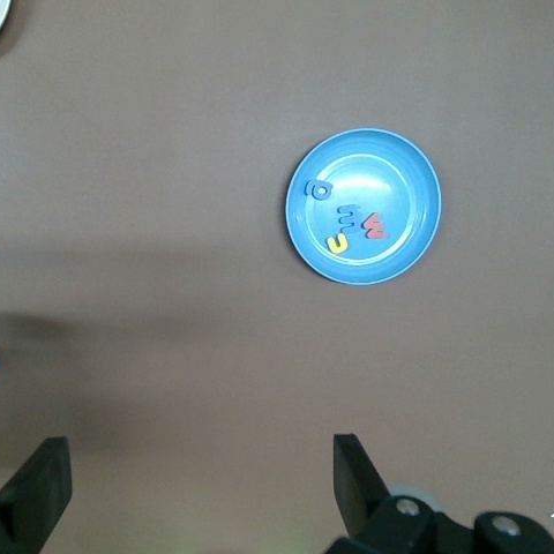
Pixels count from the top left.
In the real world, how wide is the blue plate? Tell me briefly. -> roughly 0.198 m
